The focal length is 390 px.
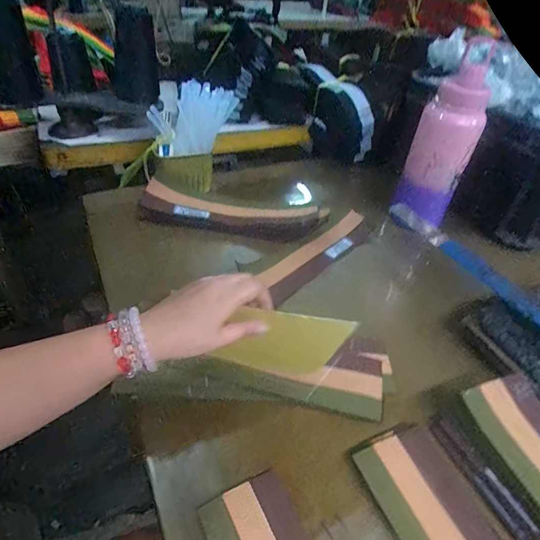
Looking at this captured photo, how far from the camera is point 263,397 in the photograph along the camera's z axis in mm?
413

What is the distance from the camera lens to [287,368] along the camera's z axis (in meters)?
0.427

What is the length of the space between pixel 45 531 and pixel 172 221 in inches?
16.75

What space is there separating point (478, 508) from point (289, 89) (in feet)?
2.688

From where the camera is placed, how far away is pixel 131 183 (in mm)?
738

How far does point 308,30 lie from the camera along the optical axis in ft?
7.195

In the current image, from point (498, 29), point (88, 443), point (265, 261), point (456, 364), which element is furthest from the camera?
point (498, 29)

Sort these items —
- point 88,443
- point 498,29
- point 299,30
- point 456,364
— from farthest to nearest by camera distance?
point 299,30
point 498,29
point 456,364
point 88,443

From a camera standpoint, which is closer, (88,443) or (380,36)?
(88,443)

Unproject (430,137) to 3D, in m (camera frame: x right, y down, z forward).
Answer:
(0.248, -0.206, 0.599)

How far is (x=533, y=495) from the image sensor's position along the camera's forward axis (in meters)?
0.339

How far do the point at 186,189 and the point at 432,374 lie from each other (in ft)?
1.645

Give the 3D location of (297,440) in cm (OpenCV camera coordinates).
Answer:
(2.7, 16.9, 38.4)

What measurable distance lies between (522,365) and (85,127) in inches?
30.58

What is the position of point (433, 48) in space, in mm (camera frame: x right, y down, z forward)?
(313, -426, 740)

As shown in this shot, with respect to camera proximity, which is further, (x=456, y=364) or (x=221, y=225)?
(x=221, y=225)

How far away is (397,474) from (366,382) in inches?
3.81

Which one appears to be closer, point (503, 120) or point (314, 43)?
point (503, 120)

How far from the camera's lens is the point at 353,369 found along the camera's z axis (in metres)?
0.444

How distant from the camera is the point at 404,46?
0.919 metres

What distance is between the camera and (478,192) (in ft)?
2.163

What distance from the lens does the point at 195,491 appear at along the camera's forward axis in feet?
1.128

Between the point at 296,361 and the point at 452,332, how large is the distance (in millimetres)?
219
